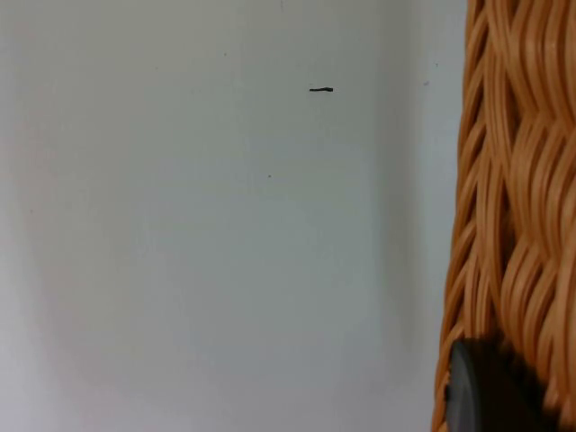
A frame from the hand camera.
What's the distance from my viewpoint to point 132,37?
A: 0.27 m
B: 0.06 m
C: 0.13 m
A: 0.27 m
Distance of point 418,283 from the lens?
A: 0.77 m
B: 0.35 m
B: 0.35 m
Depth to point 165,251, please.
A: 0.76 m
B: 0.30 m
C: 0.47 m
B: 0.30 m
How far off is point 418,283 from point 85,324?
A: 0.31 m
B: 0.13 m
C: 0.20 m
C: 0.20 m
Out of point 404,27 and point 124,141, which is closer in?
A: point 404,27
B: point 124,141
B: point 124,141
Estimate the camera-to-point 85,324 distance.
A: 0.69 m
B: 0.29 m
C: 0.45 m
B: 0.29 m
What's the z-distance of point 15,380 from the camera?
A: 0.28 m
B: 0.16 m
A: 0.28 m
